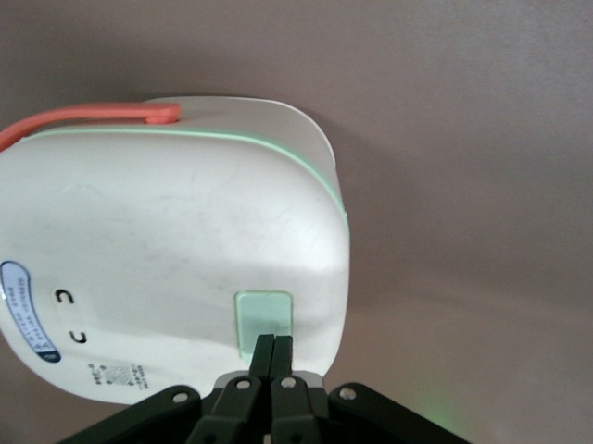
closer to camera: pixel (394, 178) or the pale green rectangular button at pixel (265, 318)?
A) the pale green rectangular button at pixel (265, 318) B) pixel (394, 178)
Answer: A
closer to camera: pixel (410, 404) or pixel (307, 247)?
A) pixel (410, 404) B) pixel (307, 247)
Answer: B
closer to camera: pixel (280, 232) or pixel (542, 220)?
A) pixel (280, 232) B) pixel (542, 220)
Answer: A
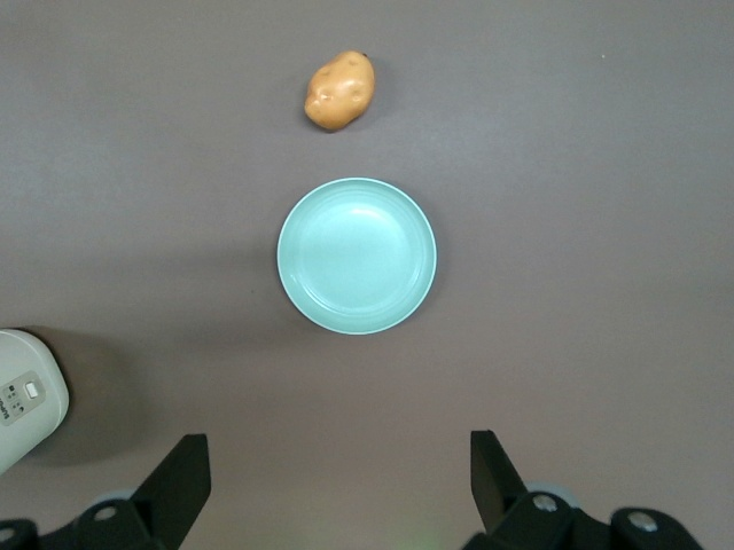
closer to camera: the potato at pixel (341, 91) or pixel (606, 366)?
A) the potato at pixel (341, 91) B) pixel (606, 366)
Answer: A
closer to camera: pixel (672, 423) or pixel (93, 107)?
A) pixel (672, 423) B) pixel (93, 107)
Answer: B
